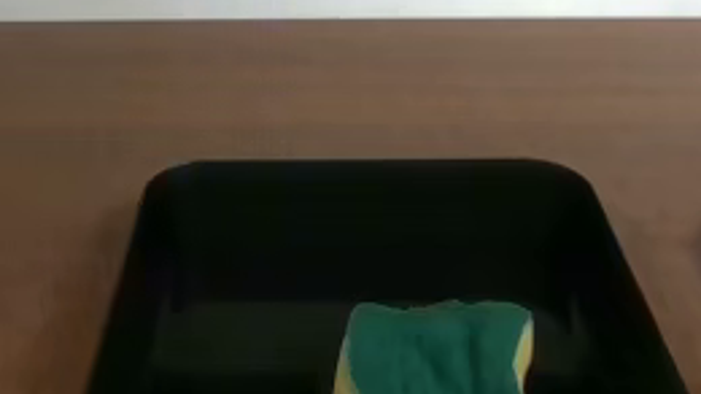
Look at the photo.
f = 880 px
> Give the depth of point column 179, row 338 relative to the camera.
35.2 cm
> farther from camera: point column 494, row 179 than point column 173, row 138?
no
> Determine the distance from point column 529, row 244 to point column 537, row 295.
2.6 cm
